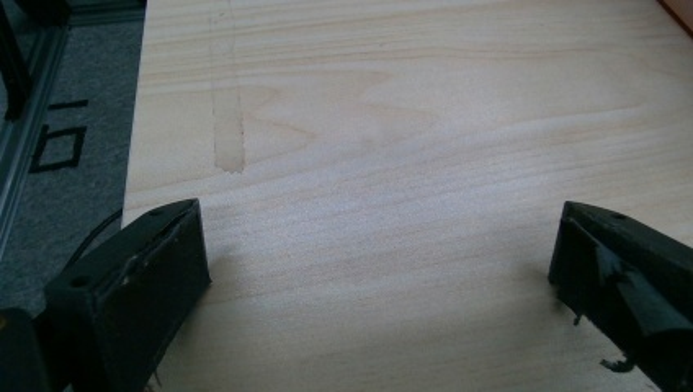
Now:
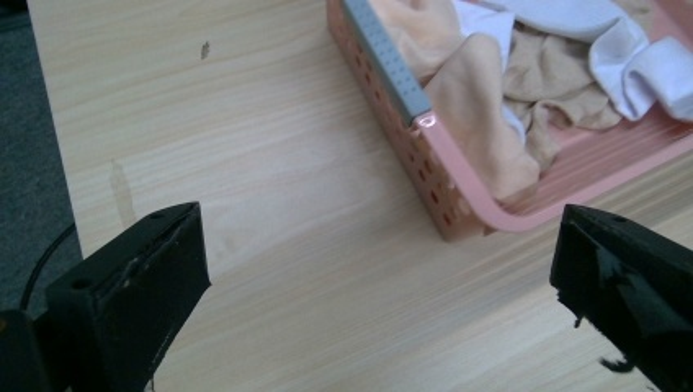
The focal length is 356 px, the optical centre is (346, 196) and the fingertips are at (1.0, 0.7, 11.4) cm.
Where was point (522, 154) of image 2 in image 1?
out of view
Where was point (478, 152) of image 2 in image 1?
out of view
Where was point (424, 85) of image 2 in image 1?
out of view
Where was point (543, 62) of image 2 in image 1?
out of view
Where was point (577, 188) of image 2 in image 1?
out of view
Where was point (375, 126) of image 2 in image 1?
[653, 9]
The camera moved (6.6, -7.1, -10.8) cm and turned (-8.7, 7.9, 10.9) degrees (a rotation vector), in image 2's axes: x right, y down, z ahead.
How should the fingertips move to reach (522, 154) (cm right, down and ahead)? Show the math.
Same point in image 1: out of view, so can't triangulate
Depth by eye ≈ 18.6 cm
Right of the camera = (x - centre x) * depth / focal length = (522 - 346) * 18.6 / 356 = 9.2 cm
Down from the camera = (y - centre y) * depth / focal length = (154 - 196) * 18.6 / 356 = -2.2 cm
From the fingertips = (right, down, depth) - fingertips = (9.2, -2.2, 18.6) - (1.0, 0.7, 11.4) = (8.2, -2.9, 7.2) cm
Is that point where the fingertips would close? no
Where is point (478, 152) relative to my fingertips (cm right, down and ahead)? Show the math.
Same point in image 1: out of view, so can't triangulate
Depth by eye ≈ 19.2 cm
Right of the camera = (x - centre x) * depth / focal length = (478 - 346) * 19.2 / 356 = 7.1 cm
Down from the camera = (y - centre y) * depth / focal length = (152 - 196) * 19.2 / 356 = -2.4 cm
From the fingertips = (right, down, depth) - fingertips = (7.1, -2.4, 19.2) - (1.0, 0.7, 11.4) = (6.1, -3.1, 7.8) cm
Is that point where the fingertips would close? no
